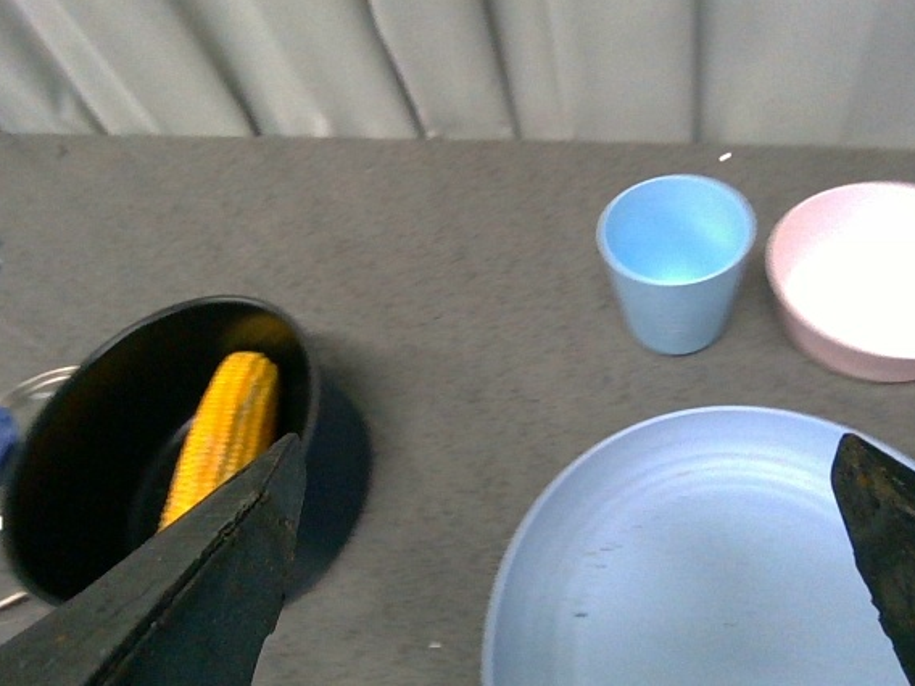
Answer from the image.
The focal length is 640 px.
(1) If this picture were rotated 180 degrees, would the corn end up to the left or right of the cup?
Solution: Right
(2) If someone wants the gripper to back off from the corn, which way, right or left, should they move it in the camera's view?
Solution: Right
